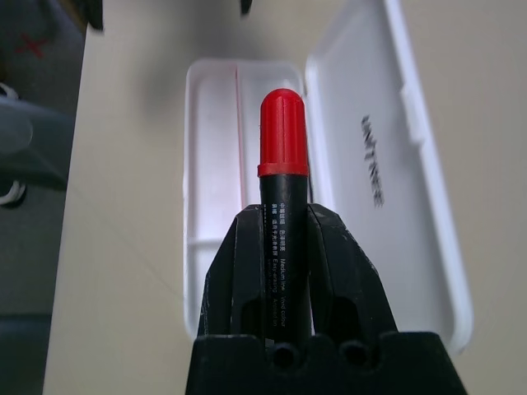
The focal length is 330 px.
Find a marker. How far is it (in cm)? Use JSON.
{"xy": [282, 169], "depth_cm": 10.8}
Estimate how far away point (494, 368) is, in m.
0.21
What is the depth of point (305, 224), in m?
0.11
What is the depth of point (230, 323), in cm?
7.4
